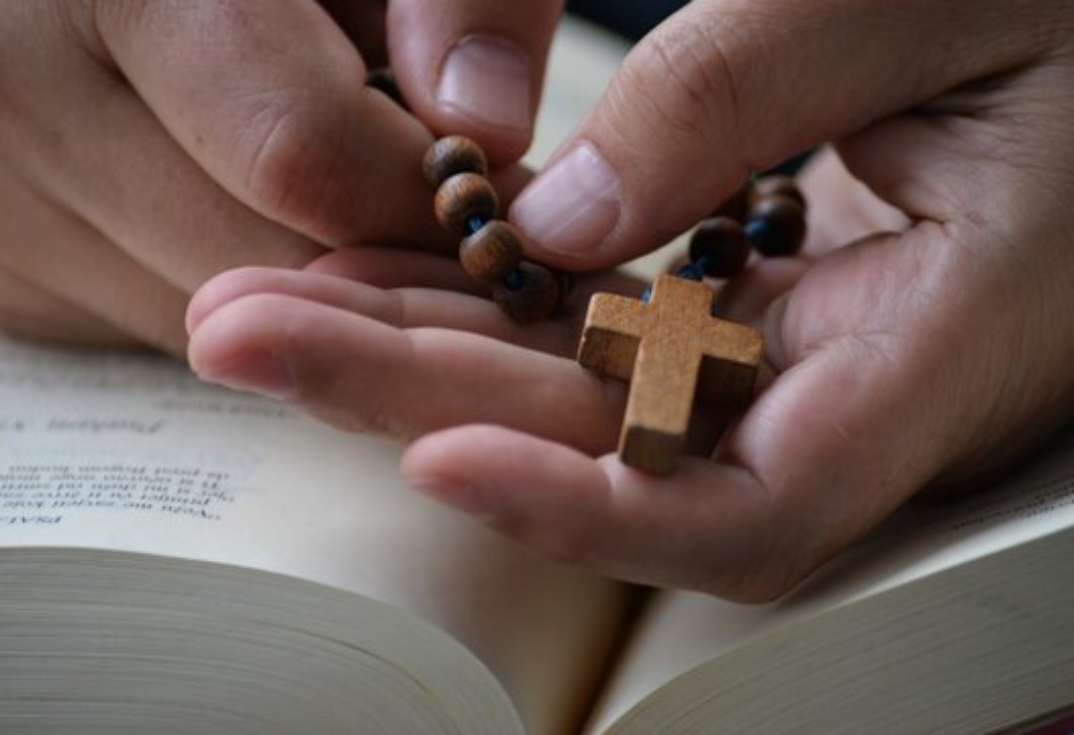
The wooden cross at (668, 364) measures 0.9 inches across.
